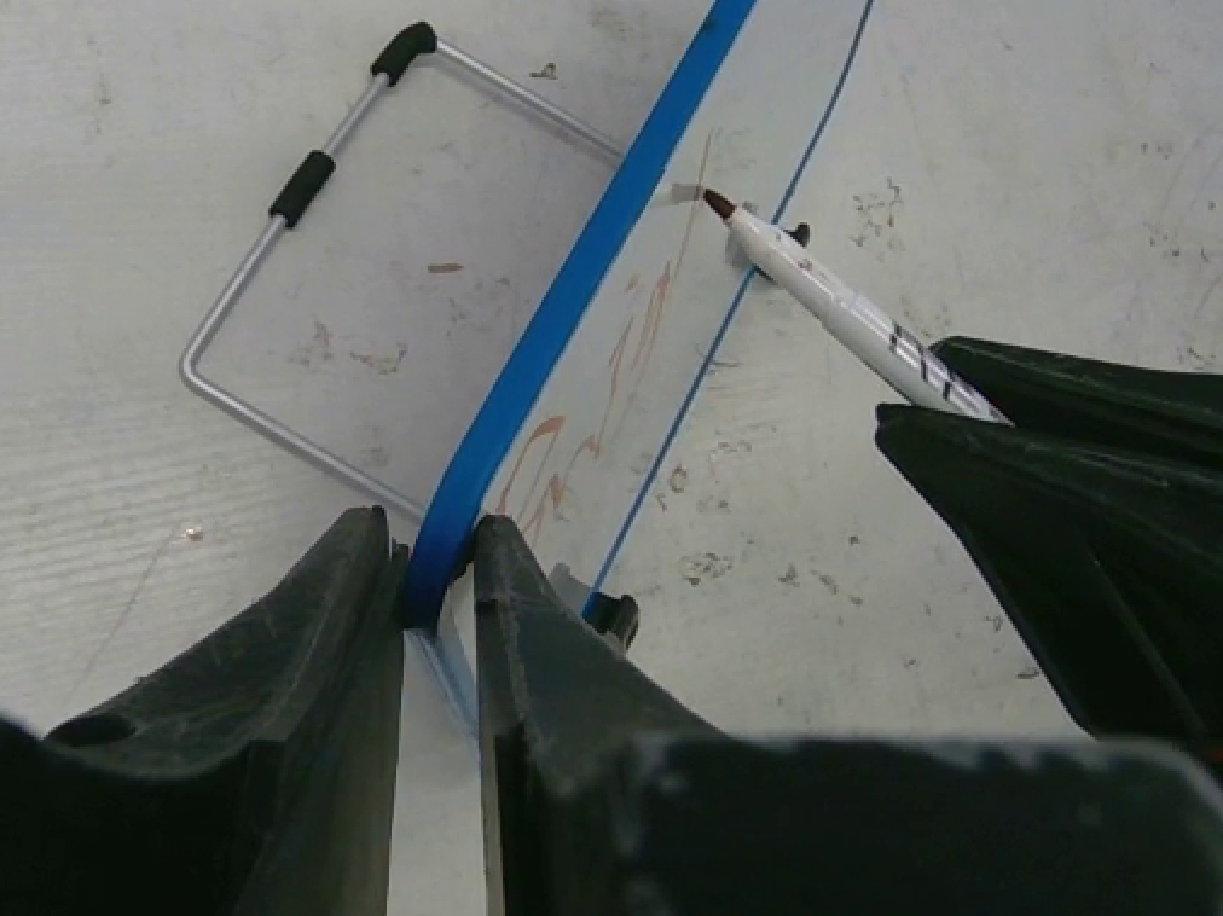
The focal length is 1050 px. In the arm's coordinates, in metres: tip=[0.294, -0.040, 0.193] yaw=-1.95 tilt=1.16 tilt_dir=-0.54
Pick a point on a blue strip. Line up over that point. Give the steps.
Blue strip: at (513, 397)
Where the gripper would land: (256, 612)
Gap right in the image ≈ 0.004 m
Gap up in the image ≈ 0.014 m
Image right, in the arm's axes = (cos(yaw), sin(yaw)) = (cos(-1.95), sin(-1.95)) = (-0.370, -0.929)
Image up, in the arm's axes = (-sin(yaw), cos(yaw)) = (0.929, -0.370)
Move = gap right × image right + gap up × image up = 0.004 × (-0.370, -0.929) + 0.014 × (0.929, -0.370) = (0.012, -0.009) m
Target = tip + move = (0.294, -0.040) + (0.012, -0.009) = (0.306, -0.049) m
Length of the move = √(0.012² + (-0.009)²) = 0.015 m
Lined up before the move (within 0.02 m)? 0.015 < 0.02, so yes
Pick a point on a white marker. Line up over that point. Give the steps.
White marker: at (847, 312)
Where the gripper would land: (256, 612)
Gap right in the image ≈ 0.087 m
Gap up in the image ≈ 0.049 m
Image right, in the arm's axes = (cos(yaw), sin(yaw)) = (cos(-1.95), sin(-1.95)) = (-0.370, -0.929)
Image up, in the arm's axes = (-sin(yaw), cos(yaw)) = (0.929, -0.370)
Move = gap right × image right + gap up × image up = 0.087 × (-0.370, -0.929) + 0.049 × (0.929, -0.370) = (0.013, -0.099) m
Target = tip + move = (0.294, -0.040) + (0.013, -0.099) = (0.307, -0.139) m
Length of the move = √(0.013² + (-0.099)²) = 0.100 m
Lined up before the move (within 0.02 m)? 0.100 ≥ 0.02, so no
